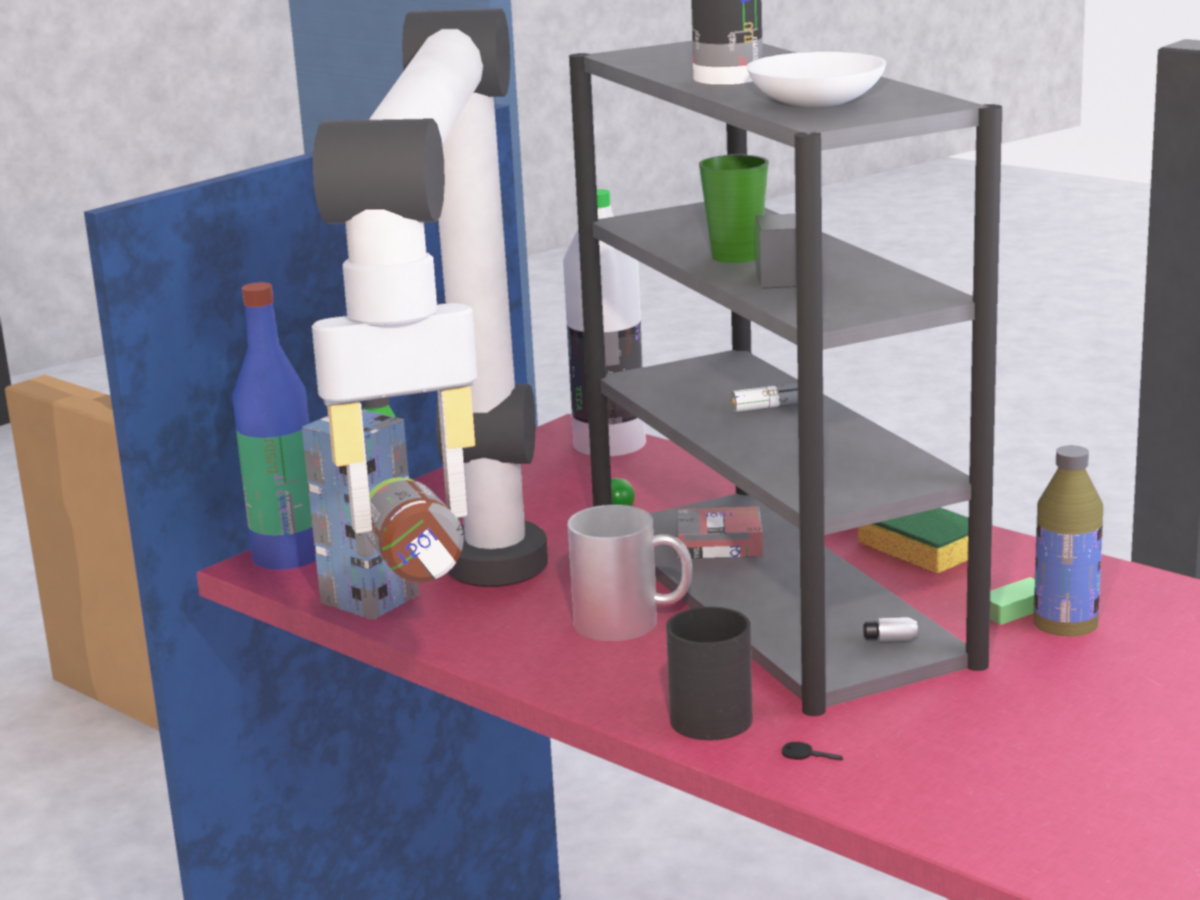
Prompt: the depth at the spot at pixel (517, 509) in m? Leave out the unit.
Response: 2.06

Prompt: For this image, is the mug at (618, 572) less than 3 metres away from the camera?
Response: Yes.

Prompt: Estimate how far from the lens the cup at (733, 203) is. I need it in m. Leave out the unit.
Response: 1.83

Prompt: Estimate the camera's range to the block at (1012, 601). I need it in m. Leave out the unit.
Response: 1.92

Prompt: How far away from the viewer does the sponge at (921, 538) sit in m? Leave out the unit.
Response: 2.03

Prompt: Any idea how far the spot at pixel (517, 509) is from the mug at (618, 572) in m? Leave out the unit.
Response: 0.20

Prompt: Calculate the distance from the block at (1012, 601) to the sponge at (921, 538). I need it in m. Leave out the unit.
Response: 0.14

